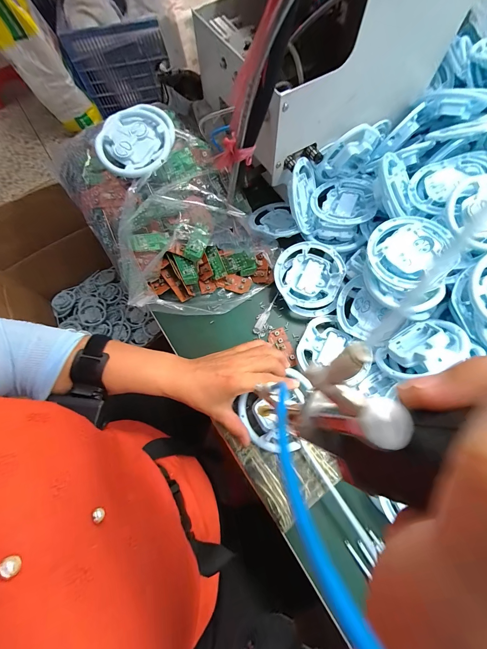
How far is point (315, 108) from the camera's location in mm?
359

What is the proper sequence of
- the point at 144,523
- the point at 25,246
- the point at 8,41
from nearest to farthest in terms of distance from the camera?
1. the point at 144,523
2. the point at 25,246
3. the point at 8,41

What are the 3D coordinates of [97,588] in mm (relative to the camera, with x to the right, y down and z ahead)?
(-87, 157, 164)

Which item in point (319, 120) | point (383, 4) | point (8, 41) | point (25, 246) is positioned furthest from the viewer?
point (8, 41)

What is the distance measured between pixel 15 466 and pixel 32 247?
1090 mm

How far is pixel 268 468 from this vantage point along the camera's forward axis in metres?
0.346

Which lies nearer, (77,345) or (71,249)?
(77,345)

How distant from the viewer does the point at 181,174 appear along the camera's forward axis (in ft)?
1.404

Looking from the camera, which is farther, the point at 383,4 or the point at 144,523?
the point at 383,4

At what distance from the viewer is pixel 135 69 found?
1.391 m

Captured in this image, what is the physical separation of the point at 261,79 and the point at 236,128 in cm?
5.0

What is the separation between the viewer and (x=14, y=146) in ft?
5.080

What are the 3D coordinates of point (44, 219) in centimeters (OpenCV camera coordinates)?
(-68.5, -36.1, 95.2)

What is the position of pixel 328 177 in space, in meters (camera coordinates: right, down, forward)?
(0.137, -0.238, 0.448)

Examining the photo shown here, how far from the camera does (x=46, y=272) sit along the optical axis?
4.797 feet

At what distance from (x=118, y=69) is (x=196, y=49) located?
4.428 ft

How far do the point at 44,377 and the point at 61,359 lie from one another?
0.024 meters

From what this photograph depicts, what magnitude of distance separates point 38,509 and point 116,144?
0.428 m

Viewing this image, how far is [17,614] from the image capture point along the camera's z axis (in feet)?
0.444

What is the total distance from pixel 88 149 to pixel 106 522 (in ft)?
1.652

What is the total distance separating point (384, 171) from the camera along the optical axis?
372 mm

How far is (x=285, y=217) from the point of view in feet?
1.612

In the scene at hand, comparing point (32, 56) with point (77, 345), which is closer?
point (77, 345)
